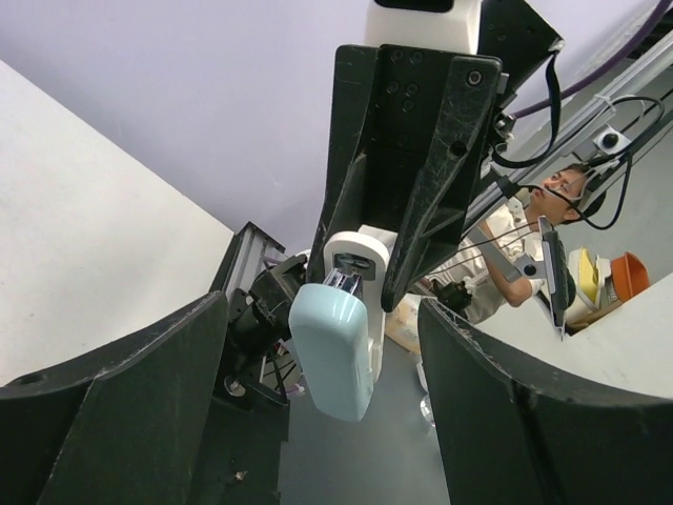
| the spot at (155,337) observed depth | 10.0 cm |
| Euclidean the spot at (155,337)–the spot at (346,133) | 14.2 cm |
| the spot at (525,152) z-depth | 74.9 cm |
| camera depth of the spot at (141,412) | 8.6 cm |
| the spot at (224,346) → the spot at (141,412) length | 45.6 cm |
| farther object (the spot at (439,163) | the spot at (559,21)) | the spot at (559,21) |
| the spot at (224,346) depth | 52.4 cm |
